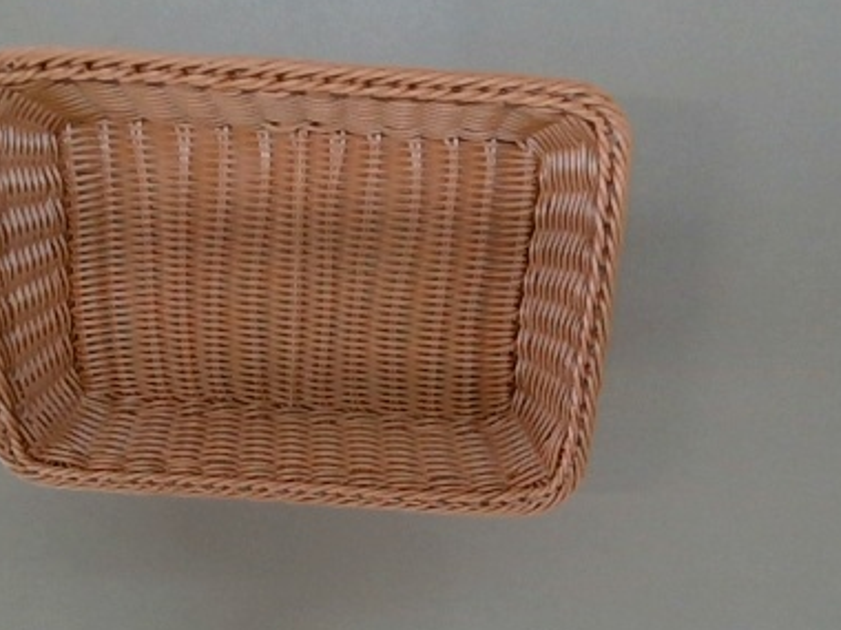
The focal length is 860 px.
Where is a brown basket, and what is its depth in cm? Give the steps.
Location: (268, 279)
Edges: (270, 498), (296, 63)
Size in pixels = √((296 − 270)² + (498 − 63)²) = 436 px
True size ≈ 24.2 cm
Distance = focal length × true size ÷ size in pixels = 860 × 24.2 ÷ 436 = 47.7 cm
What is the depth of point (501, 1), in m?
0.469
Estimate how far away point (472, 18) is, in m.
0.472
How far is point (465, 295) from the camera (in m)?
0.516
